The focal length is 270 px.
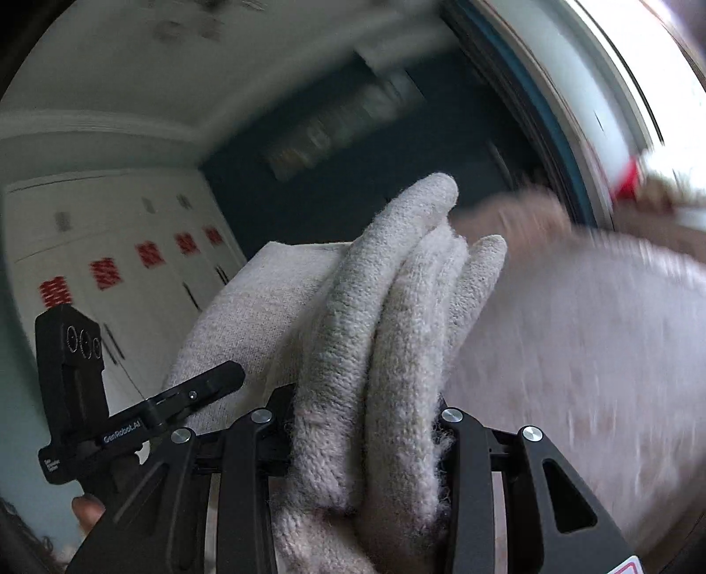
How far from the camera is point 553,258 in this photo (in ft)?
2.581

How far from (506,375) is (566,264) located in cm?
51.4

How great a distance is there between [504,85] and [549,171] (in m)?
0.624

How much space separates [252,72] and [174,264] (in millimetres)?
1536

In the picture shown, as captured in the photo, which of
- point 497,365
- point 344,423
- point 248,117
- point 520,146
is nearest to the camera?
point 344,423

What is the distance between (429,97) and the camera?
1461 millimetres

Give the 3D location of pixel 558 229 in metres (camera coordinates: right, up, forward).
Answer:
(0.942, 0.287, 0.935)

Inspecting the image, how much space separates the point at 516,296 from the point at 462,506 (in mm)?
883

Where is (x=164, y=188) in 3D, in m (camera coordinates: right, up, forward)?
(-1.474, 0.816, 1.614)

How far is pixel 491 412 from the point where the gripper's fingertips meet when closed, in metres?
0.478

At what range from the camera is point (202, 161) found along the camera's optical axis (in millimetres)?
2052

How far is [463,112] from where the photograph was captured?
1.431 meters

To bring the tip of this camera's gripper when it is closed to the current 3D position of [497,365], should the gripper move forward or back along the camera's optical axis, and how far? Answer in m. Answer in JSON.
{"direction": "forward", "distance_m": 0.436}

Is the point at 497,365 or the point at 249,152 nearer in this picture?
the point at 497,365

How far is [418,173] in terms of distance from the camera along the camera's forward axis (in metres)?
1.697

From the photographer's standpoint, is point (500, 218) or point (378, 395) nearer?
point (378, 395)

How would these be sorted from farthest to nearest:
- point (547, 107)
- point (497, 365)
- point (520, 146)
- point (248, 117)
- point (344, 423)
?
1. point (248, 117)
2. point (520, 146)
3. point (547, 107)
4. point (497, 365)
5. point (344, 423)

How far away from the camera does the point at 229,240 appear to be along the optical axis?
6.739 ft

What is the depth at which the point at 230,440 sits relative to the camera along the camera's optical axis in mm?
63

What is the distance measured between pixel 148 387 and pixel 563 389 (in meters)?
1.502

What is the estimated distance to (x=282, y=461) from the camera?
0.211 feet

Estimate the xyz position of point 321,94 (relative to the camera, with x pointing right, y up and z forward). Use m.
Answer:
(-0.241, 1.543, 1.664)

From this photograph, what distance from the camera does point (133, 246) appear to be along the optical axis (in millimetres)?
1201

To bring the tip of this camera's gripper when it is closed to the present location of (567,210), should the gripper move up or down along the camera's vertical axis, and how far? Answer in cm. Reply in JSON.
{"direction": "up", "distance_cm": 47.0}

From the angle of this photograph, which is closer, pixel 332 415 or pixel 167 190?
pixel 332 415

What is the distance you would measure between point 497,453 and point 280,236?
7.268 ft

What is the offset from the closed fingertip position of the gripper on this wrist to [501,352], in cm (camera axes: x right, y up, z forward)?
(37.9, -11.6, 46.7)
